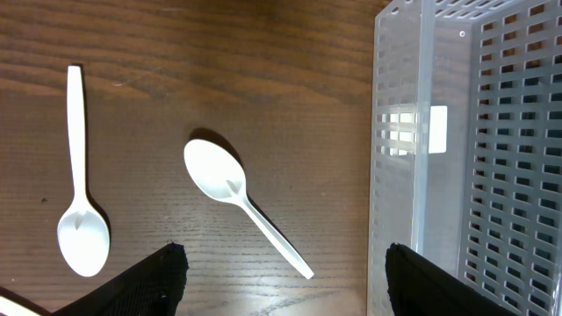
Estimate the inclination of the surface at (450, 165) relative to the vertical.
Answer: approximately 90°
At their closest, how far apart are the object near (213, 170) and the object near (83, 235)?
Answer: approximately 73mm
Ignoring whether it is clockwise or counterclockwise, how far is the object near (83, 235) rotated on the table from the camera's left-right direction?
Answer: approximately 85°
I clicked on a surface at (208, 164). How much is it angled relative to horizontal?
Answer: approximately 4°
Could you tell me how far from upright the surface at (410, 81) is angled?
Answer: approximately 7°
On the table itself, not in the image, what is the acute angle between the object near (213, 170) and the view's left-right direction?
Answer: approximately 47°
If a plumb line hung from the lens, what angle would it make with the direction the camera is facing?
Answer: approximately 12°
